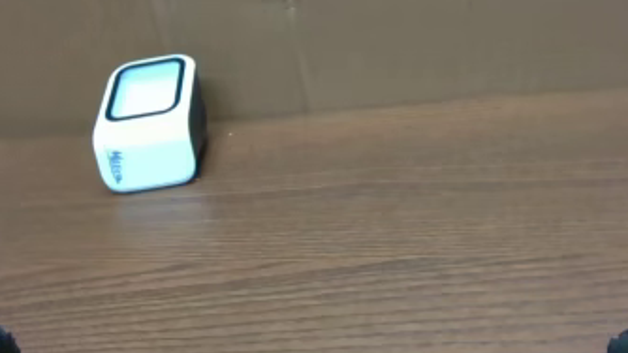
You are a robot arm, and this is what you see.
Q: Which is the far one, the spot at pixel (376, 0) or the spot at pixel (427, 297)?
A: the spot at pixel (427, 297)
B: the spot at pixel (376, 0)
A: B
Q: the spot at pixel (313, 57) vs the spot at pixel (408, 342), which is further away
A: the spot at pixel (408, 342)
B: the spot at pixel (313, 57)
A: B
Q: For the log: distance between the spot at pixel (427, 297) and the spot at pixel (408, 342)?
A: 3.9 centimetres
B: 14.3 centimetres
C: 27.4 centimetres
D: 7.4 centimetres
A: A
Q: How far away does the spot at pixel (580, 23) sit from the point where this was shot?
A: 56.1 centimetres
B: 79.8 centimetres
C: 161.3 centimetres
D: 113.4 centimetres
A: A
